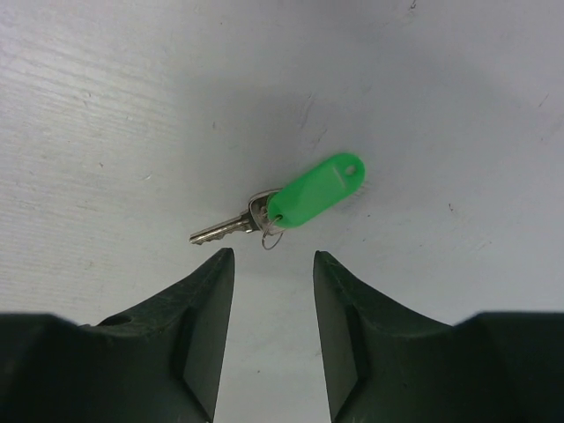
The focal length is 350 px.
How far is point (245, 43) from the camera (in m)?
0.118
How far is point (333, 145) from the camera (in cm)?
15.0
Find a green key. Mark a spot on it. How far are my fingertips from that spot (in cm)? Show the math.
Where the fingertips would meet: pixel (273, 254), depth ≈ 14.9 cm
Green key: pixel (330, 182), depth ≈ 16.0 cm
Forward = object depth − fingertip depth = 16.0 − 14.9 = 1.1 cm
Right of the fingertips ≈ 2.6 cm
Down from the fingertips ≈ -3.1 cm
Total distance = √(forward² + right² + down²) = √(1.1² + 2.6² + (-3.1)²) = 4.2 cm
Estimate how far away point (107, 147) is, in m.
0.135
